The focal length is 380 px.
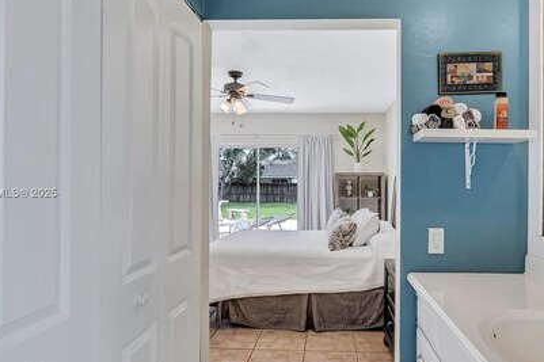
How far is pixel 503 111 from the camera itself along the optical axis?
1576 mm

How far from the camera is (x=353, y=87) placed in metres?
4.75

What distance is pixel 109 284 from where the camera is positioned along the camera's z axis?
3.57ft

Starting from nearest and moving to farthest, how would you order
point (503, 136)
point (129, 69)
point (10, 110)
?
point (10, 110) < point (129, 69) < point (503, 136)

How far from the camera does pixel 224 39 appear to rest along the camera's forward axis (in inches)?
136

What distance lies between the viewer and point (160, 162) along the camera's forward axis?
1.39 m

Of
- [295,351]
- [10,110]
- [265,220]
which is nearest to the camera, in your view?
[10,110]

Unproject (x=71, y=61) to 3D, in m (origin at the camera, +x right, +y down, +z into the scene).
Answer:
(-0.45, -0.27, 0.95)

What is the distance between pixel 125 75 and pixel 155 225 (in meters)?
0.50

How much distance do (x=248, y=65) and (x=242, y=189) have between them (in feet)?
10.9

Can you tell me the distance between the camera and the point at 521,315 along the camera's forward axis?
3.78 ft

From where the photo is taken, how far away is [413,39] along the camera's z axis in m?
1.73

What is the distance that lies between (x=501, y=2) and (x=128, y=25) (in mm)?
1611

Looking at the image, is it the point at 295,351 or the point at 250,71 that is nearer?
the point at 295,351

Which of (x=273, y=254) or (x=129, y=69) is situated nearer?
(x=129, y=69)

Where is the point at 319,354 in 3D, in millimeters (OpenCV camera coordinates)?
(387, 1372, 2923)

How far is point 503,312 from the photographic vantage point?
1148mm

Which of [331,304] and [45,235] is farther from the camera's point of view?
[331,304]

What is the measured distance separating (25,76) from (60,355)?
1.96ft

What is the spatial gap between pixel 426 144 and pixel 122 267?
1.36m

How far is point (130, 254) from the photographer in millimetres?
1204

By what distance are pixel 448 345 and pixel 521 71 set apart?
130cm

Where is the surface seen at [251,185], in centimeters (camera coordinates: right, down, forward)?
(-33, 8, 707)
